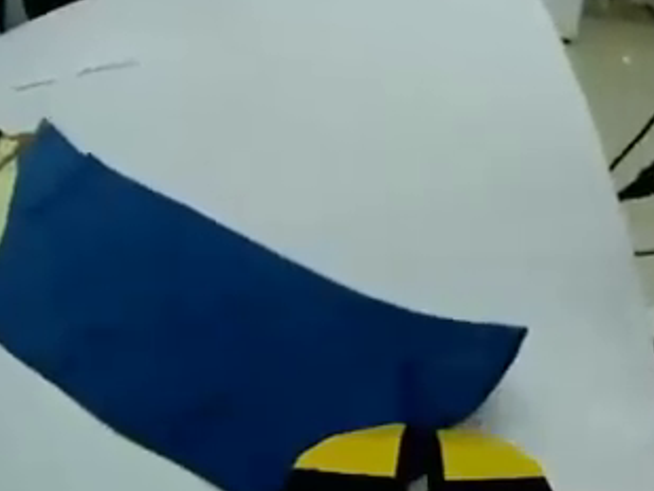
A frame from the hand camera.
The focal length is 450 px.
In terms of distance from the camera, does the blue sleeve at (216, 333) exceed pixel (426, 81)? Answer yes or no.
no

In terms of distance from the camera, does pixel (225, 85) exceed pixel (293, 417)? Answer yes or no.
yes

In terms of distance from the camera, does pixel (511, 227) exceed pixel (305, 125)? Answer yes or no.
no

